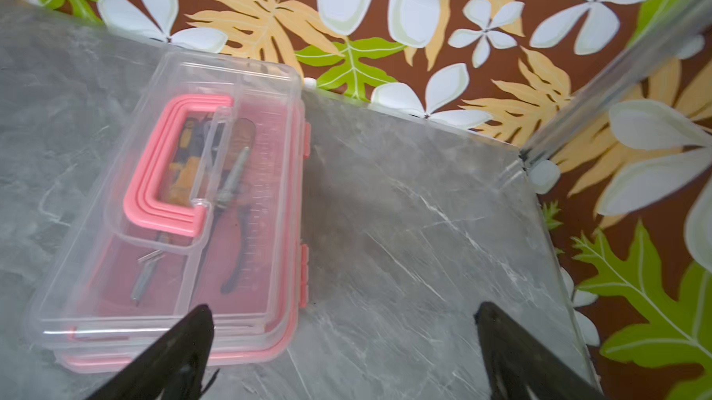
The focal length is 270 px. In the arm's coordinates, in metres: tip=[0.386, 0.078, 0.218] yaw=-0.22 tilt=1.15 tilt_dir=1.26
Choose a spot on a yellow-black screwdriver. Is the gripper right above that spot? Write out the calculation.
Yellow-black screwdriver: pixel (183, 155)
Where the gripper would land: (297, 368)
Offset right in the image ≈ -0.116 m
Offset up in the image ≈ 0.131 m
Image right, in the arm's axes = (cos(yaw), sin(yaw)) = (cos(-0.22), sin(-0.22)) = (0.976, -0.218)
Image up, in the arm's axes = (-sin(yaw), cos(yaw)) = (0.218, 0.976)
Move = offset right × image right + offset up × image up = -0.116 × (0.976, -0.218) + 0.131 × (0.218, 0.976) = (-0.085, 0.153) m
Goal = tip + move = (0.386, 0.078) + (-0.085, 0.153) = (0.301, 0.231) m
Distance to move = √((-0.085)² + 0.153²) = 0.175 m
Lined up (within 0.02 m)? 0.175 ≥ 0.02, so no
